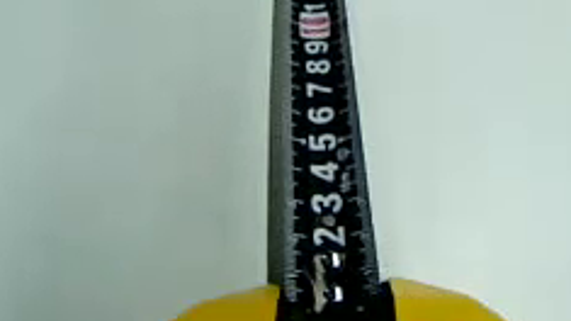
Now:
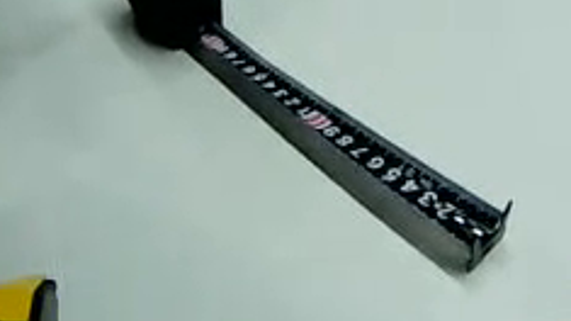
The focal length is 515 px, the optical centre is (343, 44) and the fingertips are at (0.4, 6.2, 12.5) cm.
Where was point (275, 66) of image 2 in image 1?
out of view
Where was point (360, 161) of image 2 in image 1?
[305, 102]
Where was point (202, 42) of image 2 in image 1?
out of view
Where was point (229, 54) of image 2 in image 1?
out of view
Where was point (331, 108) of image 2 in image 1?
[342, 21]
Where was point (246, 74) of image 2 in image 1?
out of view
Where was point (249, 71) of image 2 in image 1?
out of view
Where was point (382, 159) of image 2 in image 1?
[333, 114]
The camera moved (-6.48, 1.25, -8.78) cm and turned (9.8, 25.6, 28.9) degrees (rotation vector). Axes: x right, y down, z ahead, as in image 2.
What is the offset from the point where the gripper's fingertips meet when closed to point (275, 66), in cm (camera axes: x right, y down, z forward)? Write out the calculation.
In image 1: out of view, so can't triangulate
Depth ≈ 28.3 cm
Right of the camera = (x − centre x) × depth / focal length = (275 − 343) × 28.3 / 515 = -3.7 cm
Down from the camera = (y − centre y) × depth / focal length = (66 − 44) × 28.3 / 515 = 1.2 cm
Offset = (right, down, depth) − fingertips = (-3.7, 1.2, 28.3) − (0.4, 6.2, 12.5) = (-4.1, -5.0, 15.8) cm
Would the fingertips close on that exact spot? no
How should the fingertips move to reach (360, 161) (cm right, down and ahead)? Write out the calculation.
In image 1: (305, 102)
Lens distortion: small
With the camera's turn undone = (305, 102) rotated by (-9.8, -25.6, -28.9) degrees = (118, 283)
Parallax in x = 118 − 360 = -242 px
Pixels from centre = 118 − 343 = -225 px
Depth = (focal length × move right − pixels from centre × move ahead) / parallax = (515 × (-6.48) − (-225) × (-8.78)) / (-242) = (-3337.2 − 1975.5) / (-242) = -5312.7 / (-242) = 22.0 cm
Right of the camera = (x − centre x) × depth / focal length = (360 − 343) × 22.0 / 515 = 0.7 cm
Down from the camera = (y − centre y) × depth / focal length = (161 − 44) × 22.0 / 515 = 5.0 cm
Offset = (right, down, depth) − fingertips = (0.7, 5.0, 22.0) − (0.4, 6.2, 12.5) = (0.3, -1.2, 9.5) cm
Would the fingertips close on that exact spot? no
